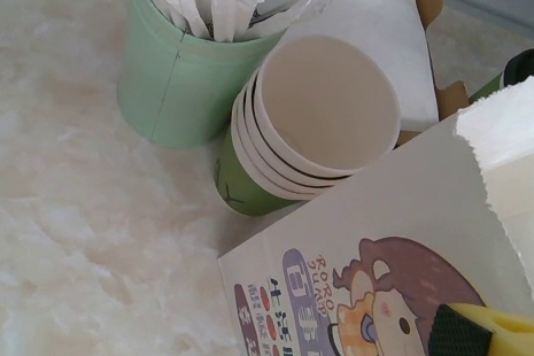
The distance between the lens and the pale green cup seen at 182,80 is 29.1 cm.
The distance from the fingertips to the paper bag seen at 337,289 is 11.6 cm.
In this image, the pale green cup seen at 182,80 sits on the gripper's left.
